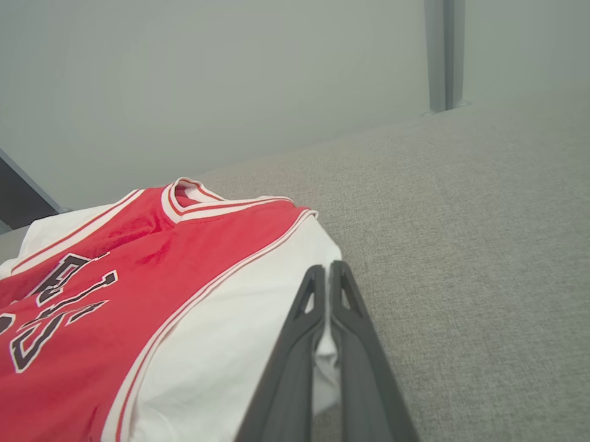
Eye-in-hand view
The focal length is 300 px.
1. Depth comparison between pixel (222, 111) and pixel (562, 383): which is farther? Reply in plain English.
Farther: pixel (222, 111)
2. How much farther from the viewer is pixel (511, 139) than pixel (402, 304), in cm? No need to be exact. Reply in plain English.
Approximately 8 cm.
3. camera to pixel (415, 65) distance pls
I need it in cm. No need to be exact. Reply in plain English.
Maybe 52 cm.
4. Could you estimate how far pixel (6, 34) is from the camera, in cm? No need to be exact. Reply in plain English.
Approximately 52 cm.
5. What is the distance between the camera and pixel (36, 403), in cm? No need to be exact. Reply in plain English.
Around 16 cm.
